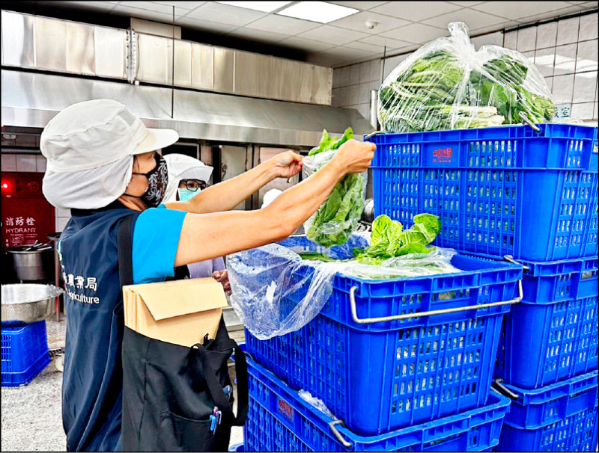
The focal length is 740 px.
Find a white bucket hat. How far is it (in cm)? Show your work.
Position in the image: (95, 153)
Edge pixels: (43, 189), (140, 120)
Size in pixels = √((140 - 43)² + (189 - 120)²) = 119 px
Actual size ≈ 24.7 cm
Distance = focal length × actual size / size in pixels = 740 × 24.7 / 119 = 153.6 cm
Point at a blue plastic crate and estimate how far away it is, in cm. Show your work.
Position in the image: (396, 348)
Edge pixels: (268, 368), (502, 319)
Size in pixels = √((502 - 268)² + (368 - 319)²) = 239 px
Actual size ≈ 48.4 cm
Distance = focal length × actual size / size in pixels = 740 × 48.4 / 239 = 149.9 cm
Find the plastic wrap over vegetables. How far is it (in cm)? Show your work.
Position in the image: (314, 268)
Edge pixels: (231, 297), (451, 250)
Size in pixels = √((451 - 231)² + (297 - 250)²) = 225 px
Actual size ≈ 50.7 cm
Distance = focal length × actual size / size in pixels = 740 × 50.7 / 225 = 166.7 cm
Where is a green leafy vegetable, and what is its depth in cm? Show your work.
Position in the image: (338, 201)
Edge pixels: (333, 244), (348, 128)
Size in pixels = √((348 - 333)² + (244 - 128)²) = 117 px
Actual size ≈ 27.3 cm
Distance = focal length × actual size / size in pixels = 740 × 27.3 / 117 = 172.7 cm
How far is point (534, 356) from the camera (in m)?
1.651
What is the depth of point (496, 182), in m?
1.678
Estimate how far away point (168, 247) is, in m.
1.462
